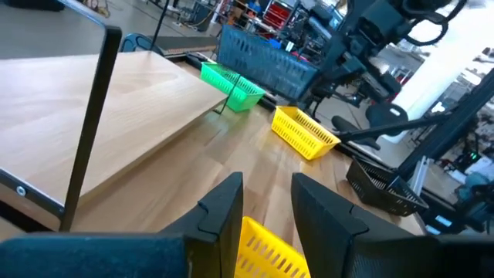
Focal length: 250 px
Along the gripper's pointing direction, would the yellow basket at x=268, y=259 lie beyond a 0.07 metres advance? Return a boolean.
true
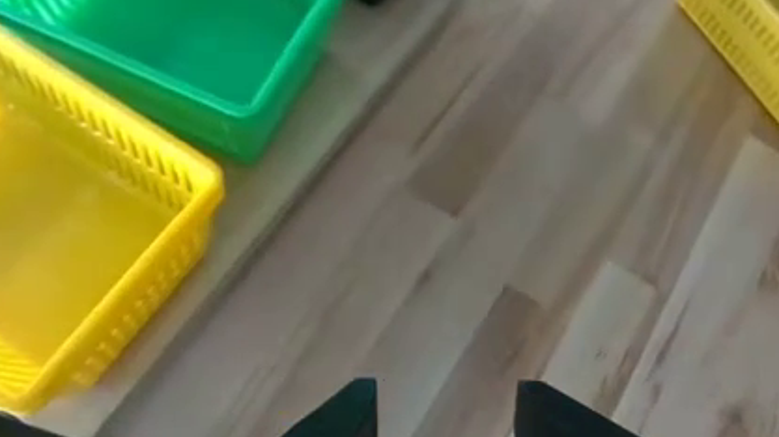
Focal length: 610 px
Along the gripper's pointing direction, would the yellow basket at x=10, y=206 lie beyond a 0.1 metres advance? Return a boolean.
true
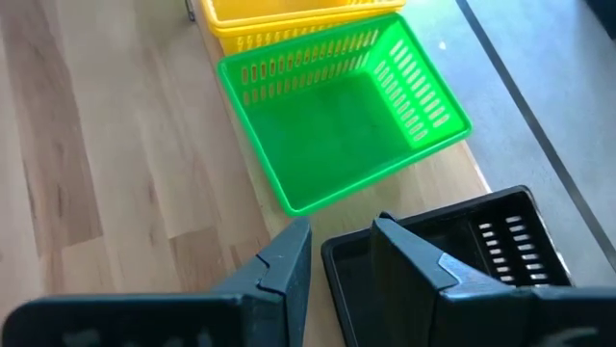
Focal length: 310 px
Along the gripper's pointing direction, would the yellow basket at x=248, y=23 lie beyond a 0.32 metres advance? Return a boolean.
false
